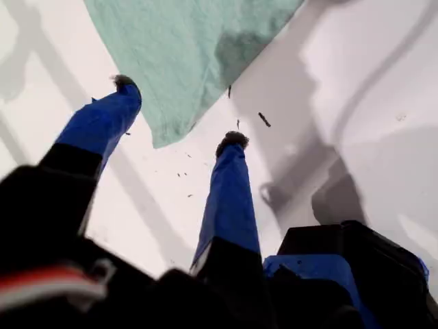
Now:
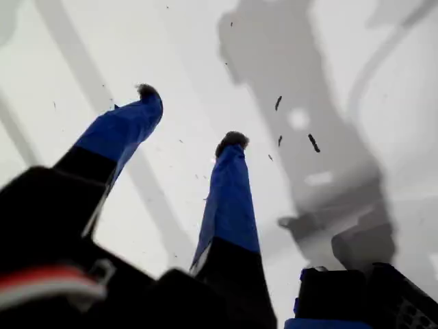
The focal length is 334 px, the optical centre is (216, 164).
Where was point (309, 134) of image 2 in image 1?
[259, 112]
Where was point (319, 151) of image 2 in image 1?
[270, 125]
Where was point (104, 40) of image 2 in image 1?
[90, 68]
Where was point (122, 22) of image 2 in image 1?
[102, 50]
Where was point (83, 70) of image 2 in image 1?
[75, 98]
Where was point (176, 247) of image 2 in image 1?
[168, 253]
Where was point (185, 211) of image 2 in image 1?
[171, 212]
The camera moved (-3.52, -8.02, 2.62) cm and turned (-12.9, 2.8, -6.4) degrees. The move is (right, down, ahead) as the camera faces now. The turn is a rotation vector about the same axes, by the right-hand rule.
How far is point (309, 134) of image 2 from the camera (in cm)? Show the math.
Match in image 1: (259, 112)
Lens distortion: small
With the camera's turn undone = (259, 112) rotated by (12.9, -2.8, 6.4) degrees = (255, 36)
Shift in y = 36 - 134 = -98 px
Pixels from centre = 36 - 164 = -128 px
Depth = (focal length * move down - pixels from centre * move ahead) / shift = (334 * (-8.02) - (-128) * 2.62) / (-98) = (-2678.68 - (-335.36)) / (-98) = -2343.32 / (-98) = 23.9 cm
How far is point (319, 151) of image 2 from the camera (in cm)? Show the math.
Match in image 1: (270, 125)
Lens distortion: small
With the camera's turn undone = (270, 125) rotated by (12.9, -2.8, 6.4) degrees = (264, 52)
Shift in y = 52 - 151 = -99 px
Pixels from centre = 52 - 164 = -112 px
Depth = (focal length * move down - pixels from centre * move ahead) / shift = (334 * (-8.02) - (-112) * 2.62) / (-99) = (-2678.68 - (-293.44)) / (-99) = -2385.24 / (-99) = 24.1 cm
